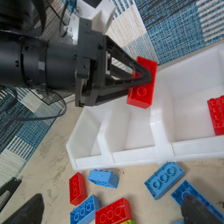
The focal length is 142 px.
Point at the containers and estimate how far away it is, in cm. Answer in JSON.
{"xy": [208, 147], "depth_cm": 20.0}
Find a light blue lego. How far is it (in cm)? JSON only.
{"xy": [189, 187], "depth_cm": 20.6}
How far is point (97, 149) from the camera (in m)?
0.411
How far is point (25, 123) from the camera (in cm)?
75.1
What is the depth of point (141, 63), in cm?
20.5
